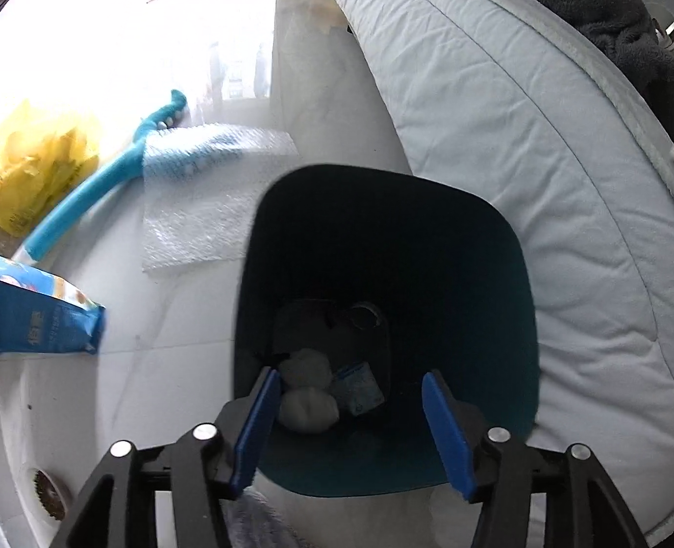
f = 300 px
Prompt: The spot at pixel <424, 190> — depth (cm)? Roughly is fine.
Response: 23

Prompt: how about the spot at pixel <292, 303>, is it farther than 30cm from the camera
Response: Yes

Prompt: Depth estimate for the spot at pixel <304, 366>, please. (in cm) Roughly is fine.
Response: 40

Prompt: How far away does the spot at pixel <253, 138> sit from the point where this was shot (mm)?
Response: 538

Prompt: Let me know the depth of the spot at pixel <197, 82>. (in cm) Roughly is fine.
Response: 61

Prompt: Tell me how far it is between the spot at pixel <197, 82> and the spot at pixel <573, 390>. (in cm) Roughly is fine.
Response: 91

